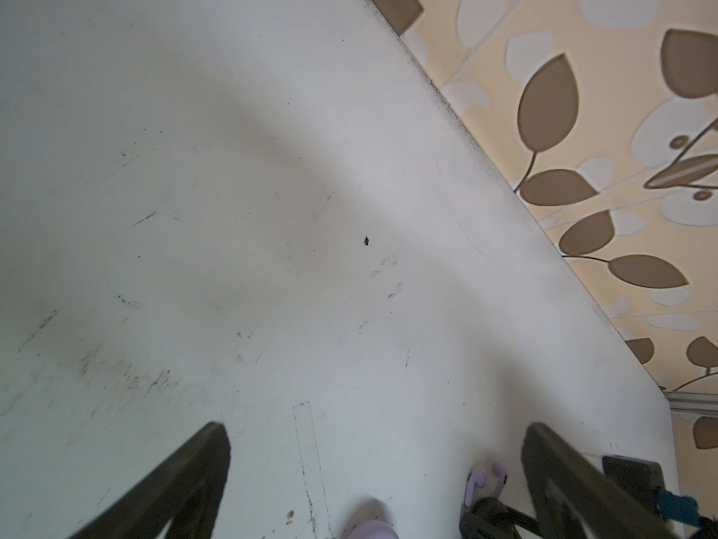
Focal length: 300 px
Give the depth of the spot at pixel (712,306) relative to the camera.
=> 18.6 inches
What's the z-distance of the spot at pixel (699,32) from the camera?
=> 10.8 inches
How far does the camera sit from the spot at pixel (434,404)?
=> 10.6 inches
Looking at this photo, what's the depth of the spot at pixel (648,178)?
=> 15.1 inches
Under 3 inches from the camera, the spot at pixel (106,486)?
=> no
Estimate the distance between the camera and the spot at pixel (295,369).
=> 8.3 inches
